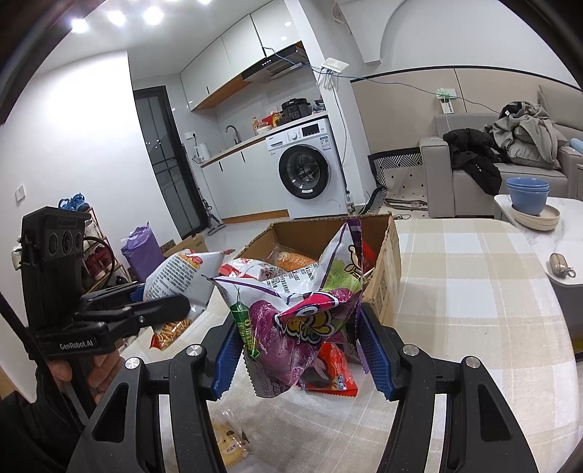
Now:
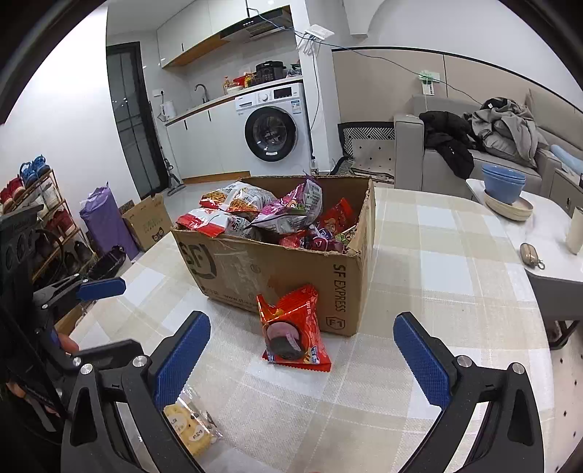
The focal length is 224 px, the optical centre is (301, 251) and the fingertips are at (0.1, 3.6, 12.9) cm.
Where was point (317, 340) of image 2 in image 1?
[344, 370]
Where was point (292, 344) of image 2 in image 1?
[320, 374]
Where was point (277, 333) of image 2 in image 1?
[306, 365]
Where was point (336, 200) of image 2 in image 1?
[356, 243]
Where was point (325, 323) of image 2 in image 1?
[352, 355]
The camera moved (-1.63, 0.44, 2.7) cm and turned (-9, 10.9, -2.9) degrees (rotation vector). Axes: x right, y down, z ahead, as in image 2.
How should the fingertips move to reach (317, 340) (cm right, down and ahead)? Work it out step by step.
Same point in image 1: (344, 370)
Lens distortion: too large to triangulate
Estimated depth ≈ 18.8 cm
Right of the camera ≈ 1.4 cm
Down from the camera ≈ 7.9 cm
From the fingertips = (right, down, depth) - fingertips = (1.4, 7.9, 18.8) - (0.1, 3.6, 12.9) = (1.3, 4.3, 5.9) cm
Between the fingers? no
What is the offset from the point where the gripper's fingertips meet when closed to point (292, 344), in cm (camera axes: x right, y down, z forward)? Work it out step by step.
Same point in image 1: (320, 374)
Lens distortion: too large to triangulate
Estimated depth ≈ 17.8 cm
Right of the camera ≈ -0.8 cm
Down from the camera ≈ 7.9 cm
From the fingertips = (right, down, depth) - fingertips = (-0.8, 7.9, 17.8) - (0.1, 3.6, 12.9) = (-0.9, 4.3, 4.9) cm
Between the fingers? no
